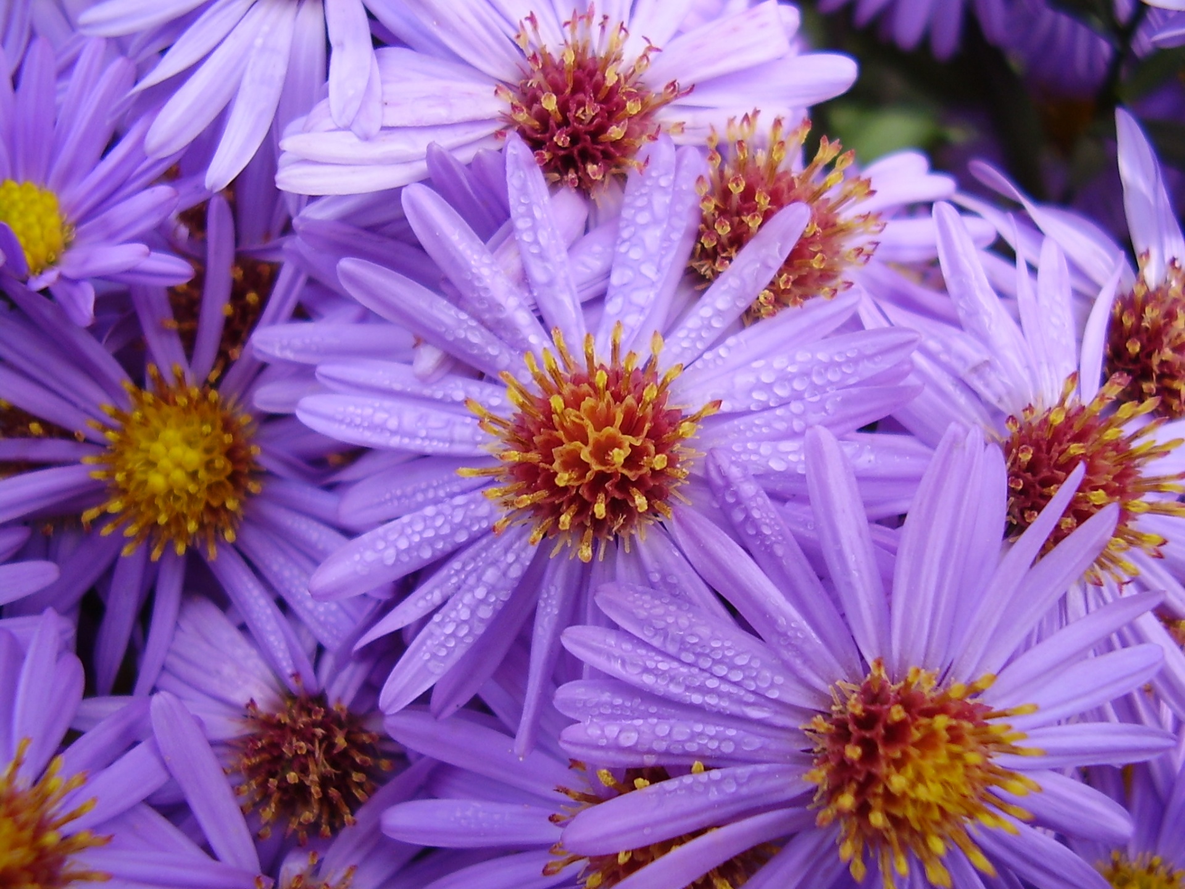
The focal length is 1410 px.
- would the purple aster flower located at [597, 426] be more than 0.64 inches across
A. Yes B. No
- A
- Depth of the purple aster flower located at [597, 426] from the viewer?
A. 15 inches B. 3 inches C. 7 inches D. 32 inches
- B
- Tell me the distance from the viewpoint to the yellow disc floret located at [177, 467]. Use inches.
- 3 inches
